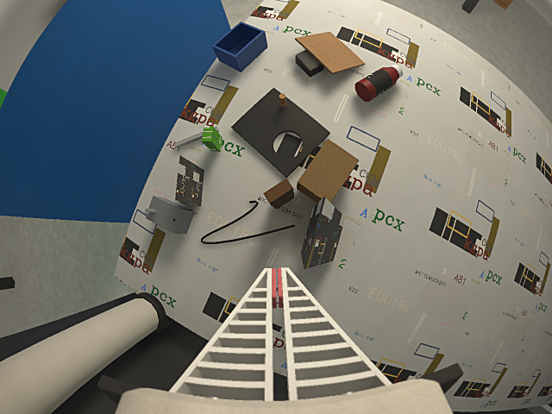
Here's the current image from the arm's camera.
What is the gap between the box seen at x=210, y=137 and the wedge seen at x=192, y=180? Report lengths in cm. 4 centimetres
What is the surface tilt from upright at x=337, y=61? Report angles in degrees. 73°
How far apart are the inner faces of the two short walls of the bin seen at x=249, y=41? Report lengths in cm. 8 centimetres
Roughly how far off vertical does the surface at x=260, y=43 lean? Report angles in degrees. 0°
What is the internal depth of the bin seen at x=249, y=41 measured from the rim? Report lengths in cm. 5 centimetres
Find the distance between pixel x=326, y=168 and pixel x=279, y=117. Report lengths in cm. 14 centimetres
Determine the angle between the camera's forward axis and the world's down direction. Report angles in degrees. 7°
